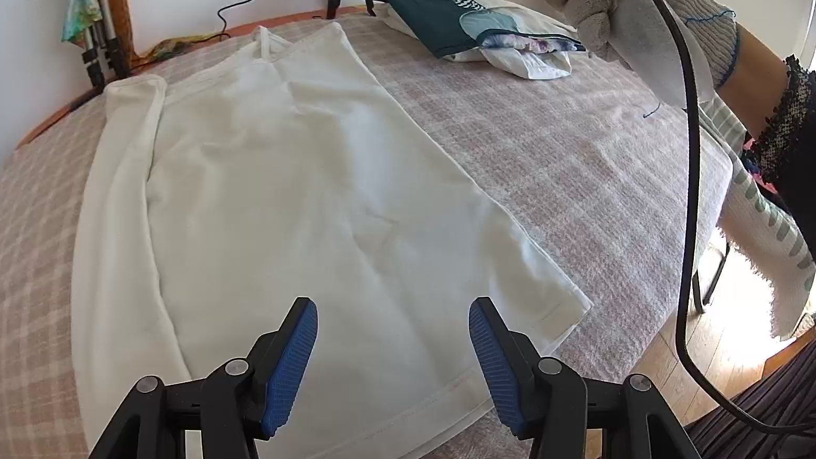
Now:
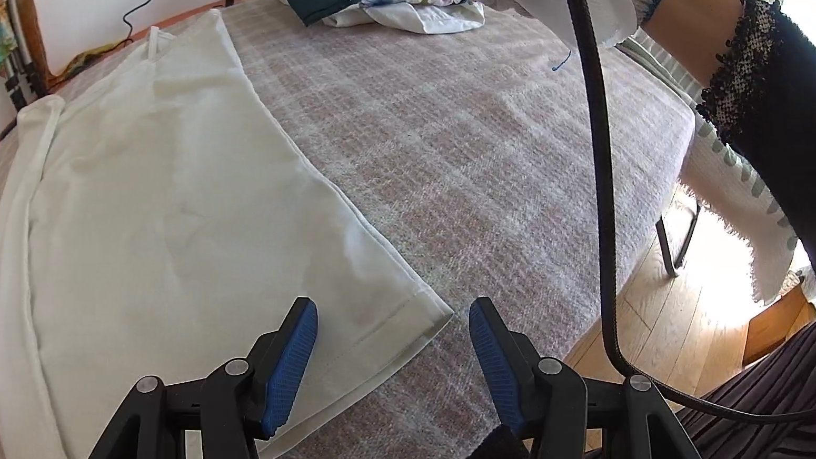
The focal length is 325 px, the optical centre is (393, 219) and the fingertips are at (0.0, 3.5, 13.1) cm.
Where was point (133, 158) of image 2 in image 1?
[288, 156]
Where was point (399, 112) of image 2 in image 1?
[529, 152]
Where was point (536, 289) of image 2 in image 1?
[632, 295]
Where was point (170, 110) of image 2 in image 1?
[322, 115]
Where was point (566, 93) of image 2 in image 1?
[638, 144]
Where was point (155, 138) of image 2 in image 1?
[307, 140]
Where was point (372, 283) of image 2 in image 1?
[544, 282]
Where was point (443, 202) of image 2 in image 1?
[572, 228]
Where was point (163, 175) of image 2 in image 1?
[331, 177]
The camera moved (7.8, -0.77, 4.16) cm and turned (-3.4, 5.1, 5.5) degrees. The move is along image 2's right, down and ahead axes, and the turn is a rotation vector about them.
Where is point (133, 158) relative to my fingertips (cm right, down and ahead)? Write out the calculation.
In image 1: (288, 156)
Lens distortion: too large to triangulate
Estimated depth ~ 16.1 cm
Right of the camera ~ -17.2 cm
Down from the camera ~ -4.0 cm
From the fingertips = (right, down, depth) - fingertips = (-17.2, -4.0, 16.1) - (0.0, 3.5, 13.1) = (-17.2, -7.5, 3.0) cm
Is that point where the fingertips would close? no
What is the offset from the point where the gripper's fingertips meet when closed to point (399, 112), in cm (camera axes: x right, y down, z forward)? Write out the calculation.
In image 1: (529, 152)
Lens distortion: too large to triangulate
Estimated depth ~ 20.6 cm
Right of the camera ~ 0.4 cm
Down from the camera ~ -7.0 cm
From the fingertips = (right, down, depth) - fingertips = (0.4, -7.0, 20.6) - (0.0, 3.5, 13.1) = (0.4, -10.5, 7.5) cm
Is that point where the fingertips would close? no
